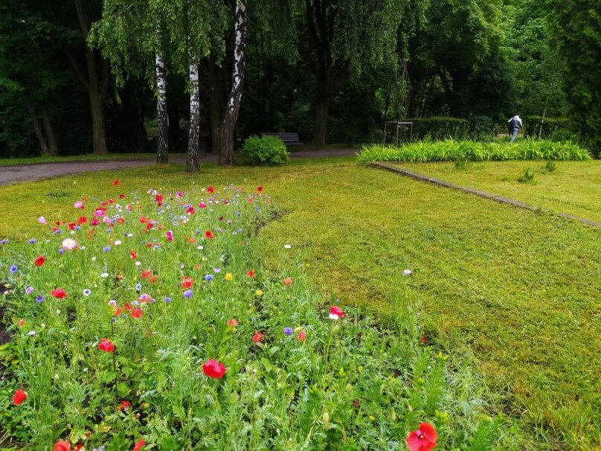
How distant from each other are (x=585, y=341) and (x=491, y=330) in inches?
20.5

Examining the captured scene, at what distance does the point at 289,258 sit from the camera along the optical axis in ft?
12.4

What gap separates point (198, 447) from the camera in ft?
5.00

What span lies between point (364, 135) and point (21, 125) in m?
16.1

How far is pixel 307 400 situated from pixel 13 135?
20559 millimetres

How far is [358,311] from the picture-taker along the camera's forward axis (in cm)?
259

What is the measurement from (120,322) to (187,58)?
816 centimetres

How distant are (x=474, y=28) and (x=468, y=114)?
490 centimetres

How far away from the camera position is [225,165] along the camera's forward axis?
424 inches

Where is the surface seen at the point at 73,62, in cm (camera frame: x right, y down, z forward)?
(-817, -587, 1470)

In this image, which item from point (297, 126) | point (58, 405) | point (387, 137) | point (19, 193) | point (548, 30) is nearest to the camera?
point (58, 405)

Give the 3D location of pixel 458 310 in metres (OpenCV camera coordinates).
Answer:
(1.11, 0.60, 2.86)

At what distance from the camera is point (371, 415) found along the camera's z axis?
168 centimetres

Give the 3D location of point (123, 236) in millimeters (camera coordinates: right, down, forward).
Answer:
(-1555, 95, 3598)

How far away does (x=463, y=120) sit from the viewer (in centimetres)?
1487

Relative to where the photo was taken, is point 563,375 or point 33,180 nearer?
point 563,375

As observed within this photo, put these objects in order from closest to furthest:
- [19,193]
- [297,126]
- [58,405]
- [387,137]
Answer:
[58,405] → [19,193] → [387,137] → [297,126]

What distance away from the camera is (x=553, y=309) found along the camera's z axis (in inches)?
112

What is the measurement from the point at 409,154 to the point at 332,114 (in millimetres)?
13220

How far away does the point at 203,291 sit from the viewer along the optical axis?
267 cm

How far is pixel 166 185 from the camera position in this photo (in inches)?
301

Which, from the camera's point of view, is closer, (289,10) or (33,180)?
(33,180)

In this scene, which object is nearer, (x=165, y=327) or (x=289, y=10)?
(x=165, y=327)
